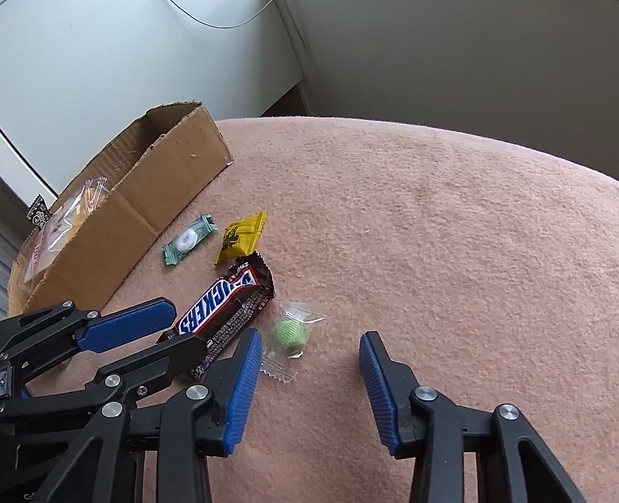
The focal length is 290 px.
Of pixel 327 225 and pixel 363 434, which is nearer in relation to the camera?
pixel 363 434

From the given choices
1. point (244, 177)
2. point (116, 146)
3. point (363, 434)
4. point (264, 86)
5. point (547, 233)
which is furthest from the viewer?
point (264, 86)

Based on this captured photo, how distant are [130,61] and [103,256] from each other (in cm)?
35.7

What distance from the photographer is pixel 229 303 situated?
5.49 inches

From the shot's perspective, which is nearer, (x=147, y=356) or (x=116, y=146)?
(x=147, y=356)

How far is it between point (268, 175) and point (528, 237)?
7.34 inches

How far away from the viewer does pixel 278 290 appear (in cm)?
15.7

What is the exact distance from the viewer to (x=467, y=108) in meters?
0.514

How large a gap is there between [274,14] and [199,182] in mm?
576

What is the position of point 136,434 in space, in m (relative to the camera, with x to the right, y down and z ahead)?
(-0.048, 0.050, 0.058)

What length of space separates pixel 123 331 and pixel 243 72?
1.893 feet

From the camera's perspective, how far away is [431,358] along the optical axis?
11.3 cm

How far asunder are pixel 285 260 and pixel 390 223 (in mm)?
64

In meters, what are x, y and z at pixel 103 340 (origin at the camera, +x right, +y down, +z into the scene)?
(-0.107, 0.045, 0.118)

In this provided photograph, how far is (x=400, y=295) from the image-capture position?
134mm

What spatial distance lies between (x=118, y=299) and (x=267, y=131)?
0.668 feet

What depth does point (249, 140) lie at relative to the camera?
26.3 centimetres

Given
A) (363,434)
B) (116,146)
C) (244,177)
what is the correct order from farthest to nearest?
(116,146) → (244,177) → (363,434)

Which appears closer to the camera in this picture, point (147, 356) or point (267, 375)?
point (147, 356)

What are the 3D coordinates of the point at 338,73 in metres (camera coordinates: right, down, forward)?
(0.072, -0.440, 0.619)

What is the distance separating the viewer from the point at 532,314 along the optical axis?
0.347 ft

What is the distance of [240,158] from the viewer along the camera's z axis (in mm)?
251

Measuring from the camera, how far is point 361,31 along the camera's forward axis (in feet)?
1.610
